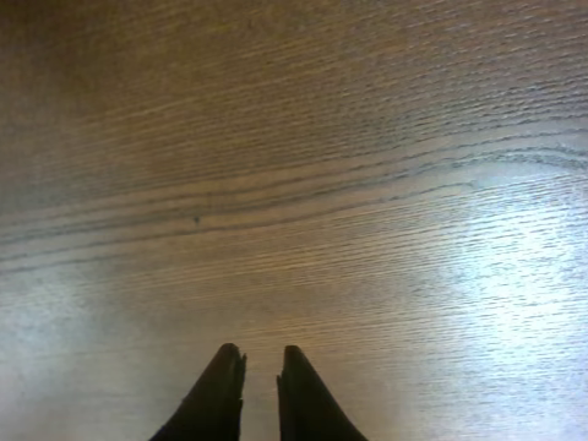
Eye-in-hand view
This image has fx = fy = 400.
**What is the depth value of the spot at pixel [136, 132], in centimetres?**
18.7

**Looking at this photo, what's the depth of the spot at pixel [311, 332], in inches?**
9.3

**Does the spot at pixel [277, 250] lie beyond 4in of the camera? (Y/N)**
Y.

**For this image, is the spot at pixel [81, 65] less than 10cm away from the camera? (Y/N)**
N.

